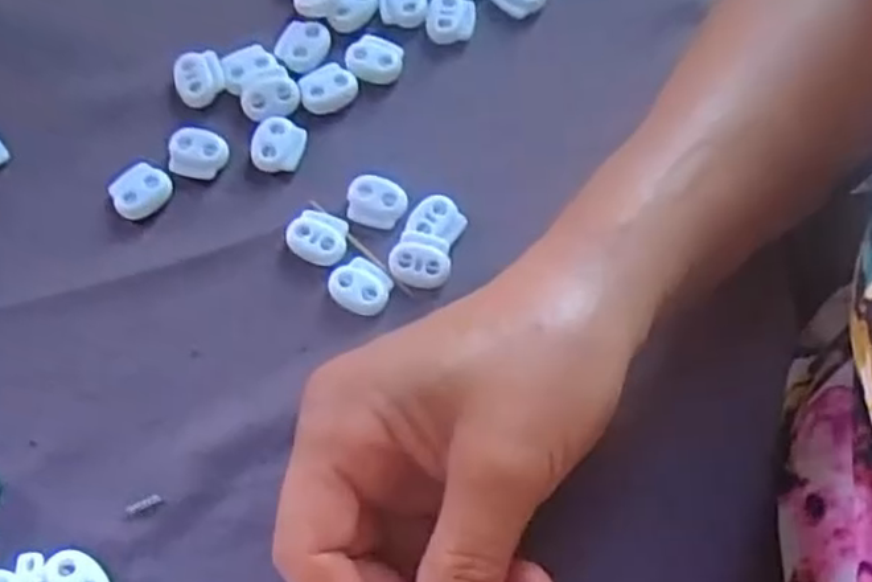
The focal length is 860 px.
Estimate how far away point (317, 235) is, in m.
0.316
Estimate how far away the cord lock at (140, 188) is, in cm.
32.3
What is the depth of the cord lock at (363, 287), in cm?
31.3
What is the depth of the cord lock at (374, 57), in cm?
33.8
